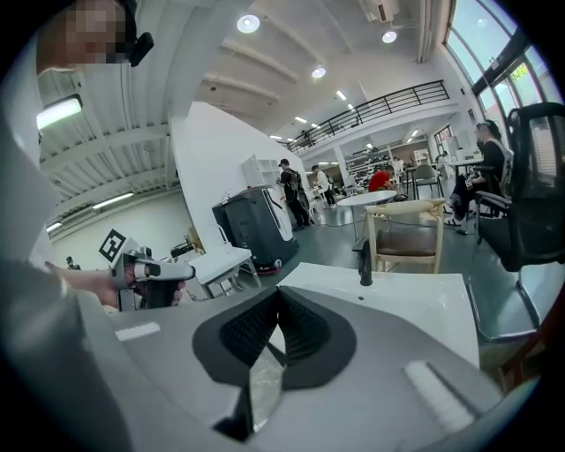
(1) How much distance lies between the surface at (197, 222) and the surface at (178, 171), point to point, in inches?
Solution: roughly 27.7 in
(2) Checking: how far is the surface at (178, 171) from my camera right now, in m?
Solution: roughly 1.428 m
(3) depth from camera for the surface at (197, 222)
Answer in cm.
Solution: roughly 156.2 cm
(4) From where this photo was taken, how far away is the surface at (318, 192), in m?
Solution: roughly 4.188 m
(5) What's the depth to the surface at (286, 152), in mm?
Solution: roughly 4011 mm
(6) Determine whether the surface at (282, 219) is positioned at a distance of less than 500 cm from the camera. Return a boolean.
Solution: true
